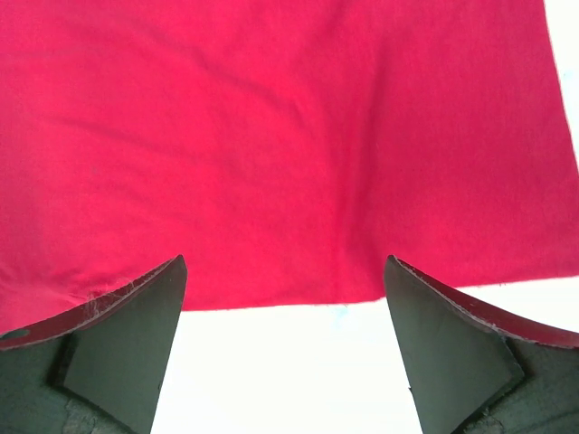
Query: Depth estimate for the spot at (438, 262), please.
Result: around 23.7 cm
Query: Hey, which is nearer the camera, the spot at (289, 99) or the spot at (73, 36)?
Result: the spot at (289, 99)
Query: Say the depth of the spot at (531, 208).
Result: around 22.0 cm
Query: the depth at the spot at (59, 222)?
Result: around 32.5 cm
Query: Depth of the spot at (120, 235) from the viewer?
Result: around 30.8 cm
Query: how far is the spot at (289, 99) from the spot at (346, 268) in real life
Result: around 12.8 cm
